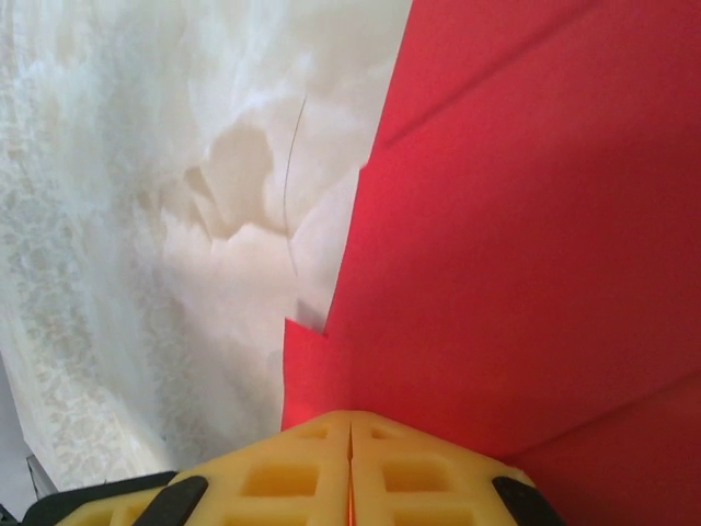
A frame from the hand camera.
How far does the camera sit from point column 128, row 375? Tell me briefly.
Maybe 192 millimeters.
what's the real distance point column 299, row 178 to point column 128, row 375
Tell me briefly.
About 152 millimeters apart.
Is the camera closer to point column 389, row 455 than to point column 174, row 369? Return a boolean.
true
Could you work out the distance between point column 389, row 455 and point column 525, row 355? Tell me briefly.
Somewhere around 27 millimeters.
